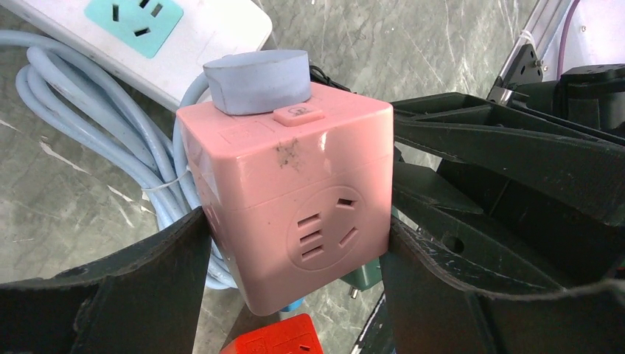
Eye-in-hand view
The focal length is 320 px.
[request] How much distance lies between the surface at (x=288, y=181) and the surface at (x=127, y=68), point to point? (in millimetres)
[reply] 135mm.
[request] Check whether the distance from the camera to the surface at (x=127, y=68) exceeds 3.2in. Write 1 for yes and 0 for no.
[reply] 1
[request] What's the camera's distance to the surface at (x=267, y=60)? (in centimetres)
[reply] 10.4cm.
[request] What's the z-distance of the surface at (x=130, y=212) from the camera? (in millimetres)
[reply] 207mm.
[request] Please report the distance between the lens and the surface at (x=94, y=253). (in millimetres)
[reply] 199mm.
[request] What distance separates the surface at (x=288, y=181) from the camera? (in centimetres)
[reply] 9.0cm.
